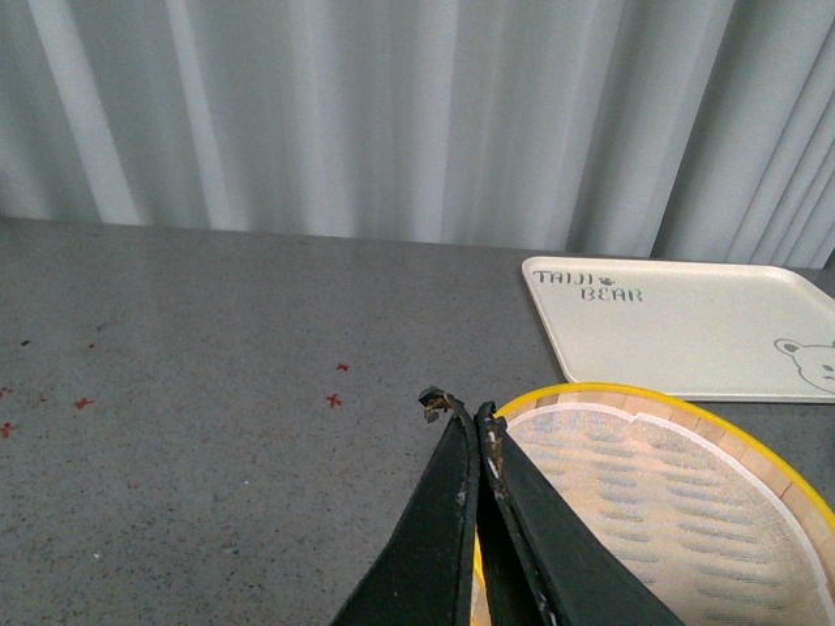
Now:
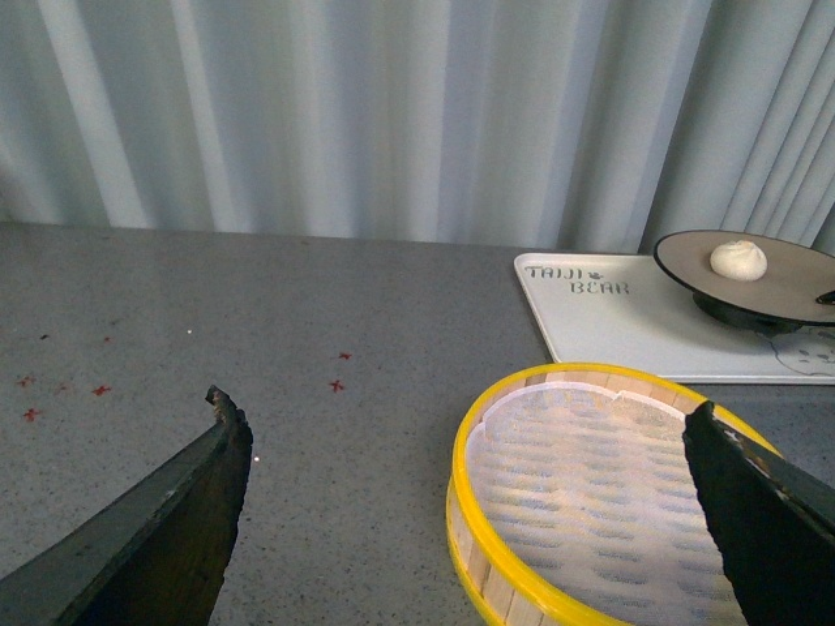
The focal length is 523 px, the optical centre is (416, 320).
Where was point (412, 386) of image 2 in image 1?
[414, 402]
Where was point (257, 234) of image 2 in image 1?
[254, 232]
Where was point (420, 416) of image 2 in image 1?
[422, 436]
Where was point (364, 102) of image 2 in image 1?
[367, 96]
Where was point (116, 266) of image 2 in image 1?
[106, 266]
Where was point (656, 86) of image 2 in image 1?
[676, 83]
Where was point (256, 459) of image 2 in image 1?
[246, 483]
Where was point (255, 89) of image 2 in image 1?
[252, 81]
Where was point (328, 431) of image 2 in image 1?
[323, 451]
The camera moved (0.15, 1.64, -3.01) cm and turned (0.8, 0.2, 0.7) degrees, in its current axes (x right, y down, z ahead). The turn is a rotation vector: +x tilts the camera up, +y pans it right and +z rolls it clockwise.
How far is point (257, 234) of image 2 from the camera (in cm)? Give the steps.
In image 1: (254, 232)
Lens distortion: small
With the camera's turn undone = (254, 232) rotated by (-0.8, -0.2, -0.7) degrees = (251, 241)
Shift in y = 241 - 234 = 7 px, too small to triangulate
Estimated depth ≈ 79.8 cm
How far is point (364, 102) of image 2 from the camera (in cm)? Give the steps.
In image 1: (367, 96)
Lens distortion: small
With the camera's turn undone = (367, 96) rotated by (-0.8, -0.2, -0.7) degrees = (363, 105)
Shift in y = 105 - 102 = 3 px, too small to triangulate
Estimated depth ≈ 68.5 cm
